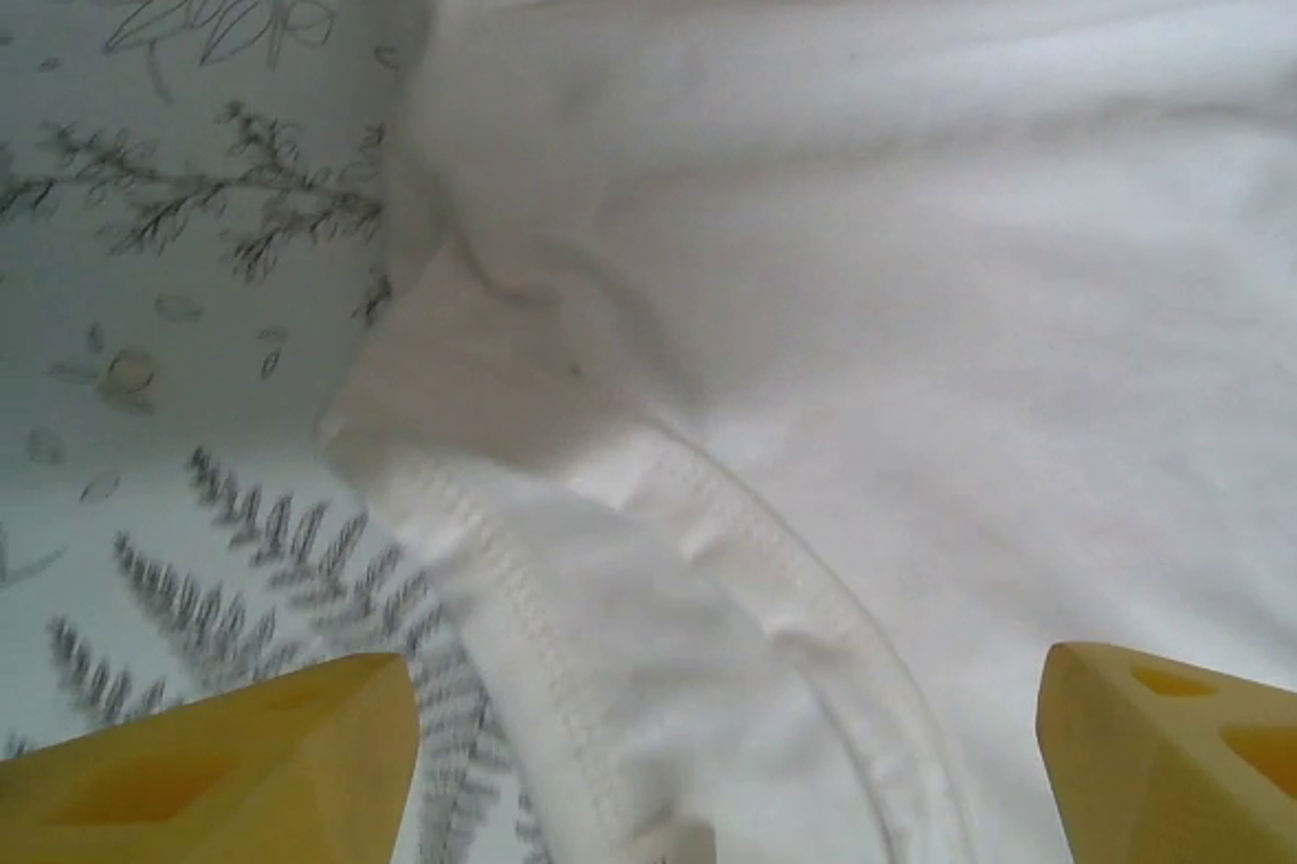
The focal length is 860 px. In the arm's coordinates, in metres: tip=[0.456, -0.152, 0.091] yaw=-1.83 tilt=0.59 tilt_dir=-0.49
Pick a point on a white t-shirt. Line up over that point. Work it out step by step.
White t-shirt: pixel (882, 333)
Going straight down, the gripper lands at: (668, 595)
Offset right in the picture ≈ 0.045 m
Offset up in the picture ≈ 0.051 m
Picture right, in the arm's axes = (cos(yaw), sin(yaw)) = (cos(-1.83), sin(-1.83)) = (-0.256, -0.967)
Picture up, in the arm's axes = (-sin(yaw), cos(yaw)) = (0.967, -0.256)
Move = offset right × picture right + offset up × picture up = 0.045 × (-0.256, -0.967) + 0.051 × (0.967, -0.256) = (0.038, -0.057) m
New position = tip + move = (0.456, -0.152) + (0.038, -0.057) = (0.494, -0.209) m
Length of the move = √(0.038² + (-0.057)²) = 0.069 m
Already lined up (within 0.02 m)? 0.069 ≥ 0.02, so no
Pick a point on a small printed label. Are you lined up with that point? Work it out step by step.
Small printed label: pixel (675, 854)
Going straight down, the gripper lands at: (668, 595)
Offset right in the picture ≈ 0.001 m
Offset up in the picture ≈ -0.049 m
Picture right, in the arm's axes = (cos(yaw), sin(yaw)) = (cos(-1.83), sin(-1.83)) = (-0.256, -0.967)
Picture up, in the arm's axes = (-sin(yaw), cos(yaw)) = (0.967, -0.256)
Move = offset right × picture right + offset up × picture up = 0.001 × (-0.256, -0.967) + (-0.049) × (0.967, -0.256) = (-0.048, 0.012) m
New position = tip + move = (0.456, -0.152) + (-0.048, 0.012) = (0.408, -0.140) m
Length of the move = √((-0.048)² + 0.012²) = 0.049 m
Lined up (within 0.02 m)? 0.049 ≥ 0.02, so no
